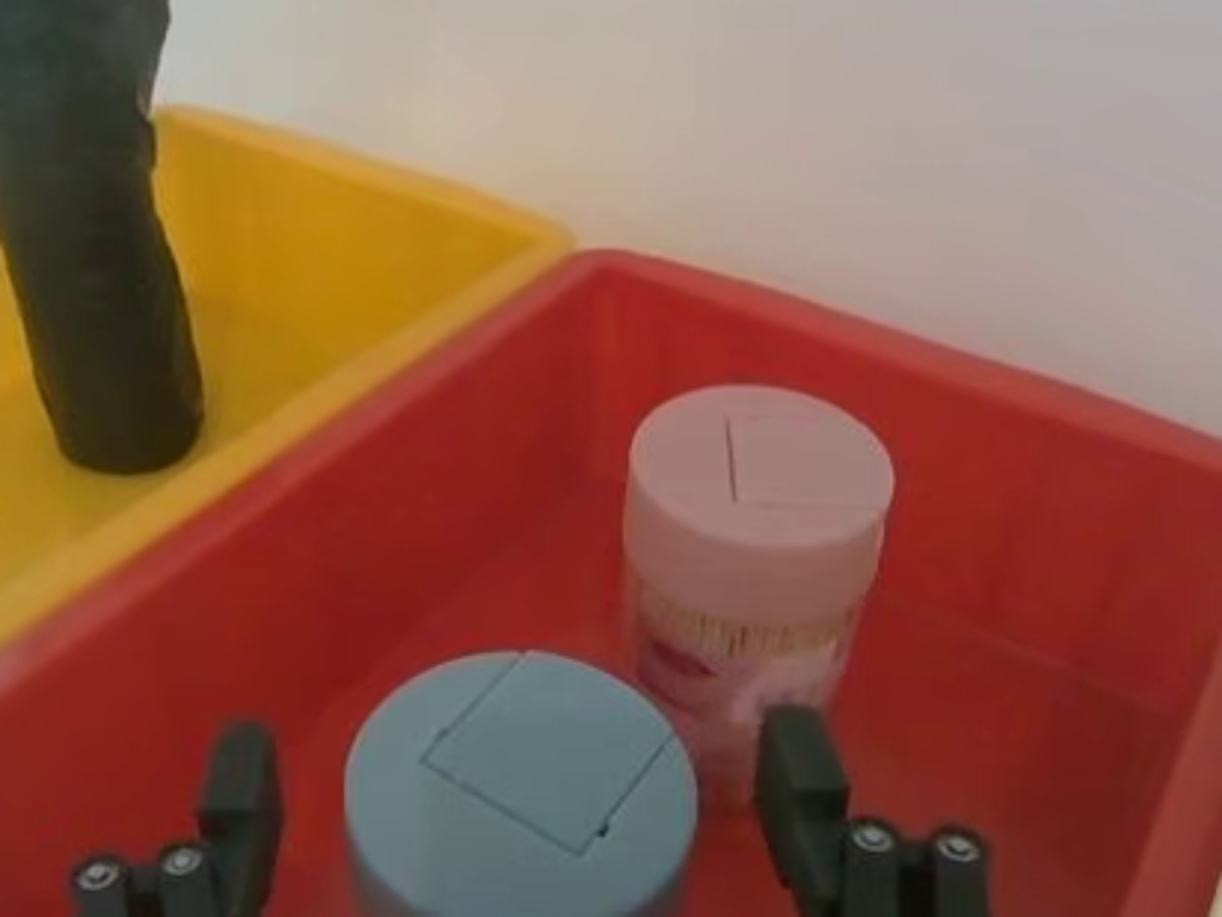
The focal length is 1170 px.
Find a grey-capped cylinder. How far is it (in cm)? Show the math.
Pixel: (517, 784)
Opposite edges: (349, 828), (695, 814)
Apparent size = sqrt((695 - 349)**2 + (828 - 814)**2) = 346 px
Physical size ~ 4.7 cm
Depth = focal length * physical size / apparent size = 1170 * 4.7 / 346 = 15.9 cm
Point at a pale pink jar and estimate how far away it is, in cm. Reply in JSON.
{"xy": [754, 485], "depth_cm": 21.0}
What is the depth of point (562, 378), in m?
0.311
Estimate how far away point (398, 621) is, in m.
0.286
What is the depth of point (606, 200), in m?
0.380
